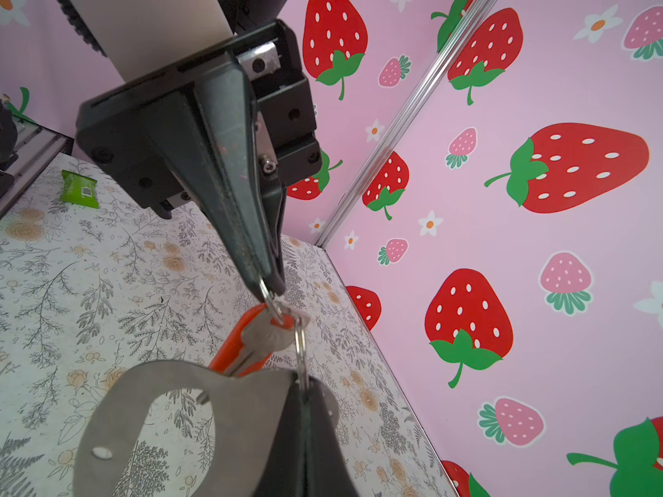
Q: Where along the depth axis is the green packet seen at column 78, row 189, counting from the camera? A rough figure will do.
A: The green packet seen at column 78, row 189 sits about 18 inches away.
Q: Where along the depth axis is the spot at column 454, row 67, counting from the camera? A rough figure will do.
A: The spot at column 454, row 67 sits about 31 inches away.
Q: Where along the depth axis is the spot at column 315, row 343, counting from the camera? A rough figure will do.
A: The spot at column 315, row 343 sits about 22 inches away.
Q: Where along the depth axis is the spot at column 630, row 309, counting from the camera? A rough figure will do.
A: The spot at column 630, row 309 sits about 18 inches away.
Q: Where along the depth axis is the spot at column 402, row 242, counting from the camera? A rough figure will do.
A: The spot at column 402, row 242 sits about 30 inches away.
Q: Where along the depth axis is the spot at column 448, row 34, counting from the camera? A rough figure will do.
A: The spot at column 448, row 34 sits about 30 inches away.
